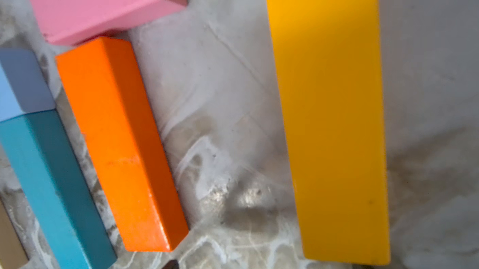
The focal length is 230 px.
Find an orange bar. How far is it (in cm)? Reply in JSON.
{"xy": [99, 69], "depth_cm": 9.1}
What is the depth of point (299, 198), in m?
0.078
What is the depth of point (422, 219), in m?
0.083
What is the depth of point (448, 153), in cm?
7.5
